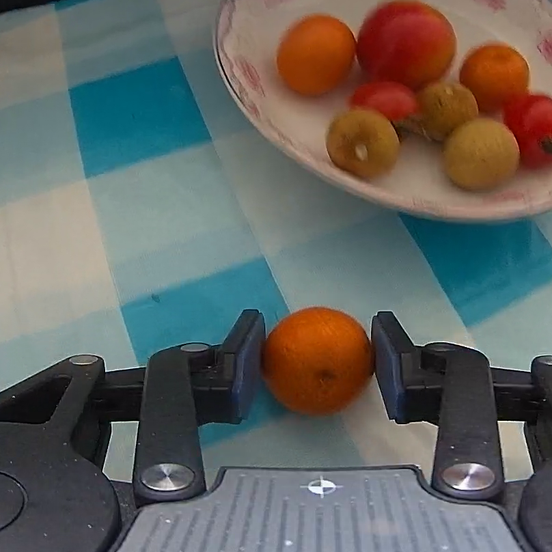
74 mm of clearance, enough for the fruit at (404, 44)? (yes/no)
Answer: Yes.
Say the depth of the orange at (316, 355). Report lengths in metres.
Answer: 0.129 m.
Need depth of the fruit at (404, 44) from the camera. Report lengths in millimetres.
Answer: 198 mm.
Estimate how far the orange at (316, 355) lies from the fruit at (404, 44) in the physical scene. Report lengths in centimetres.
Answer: 13.0 cm.
